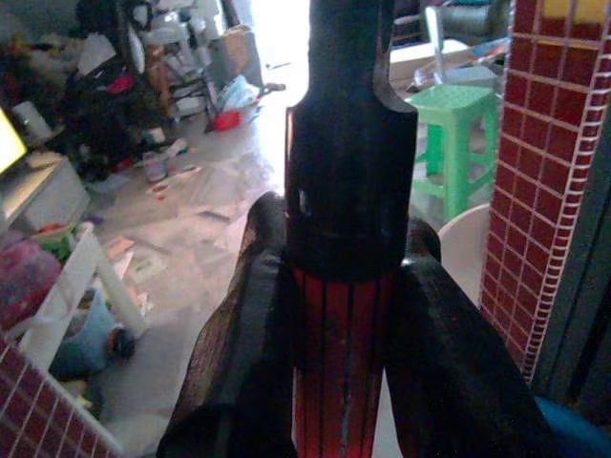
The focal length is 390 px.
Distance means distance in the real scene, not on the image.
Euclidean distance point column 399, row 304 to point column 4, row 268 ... 97 cm
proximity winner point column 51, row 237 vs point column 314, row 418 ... point column 314, row 418
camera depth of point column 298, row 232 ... 7 cm
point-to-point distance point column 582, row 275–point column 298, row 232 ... 75 cm
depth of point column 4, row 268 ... 80 cm
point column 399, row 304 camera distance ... 7 cm
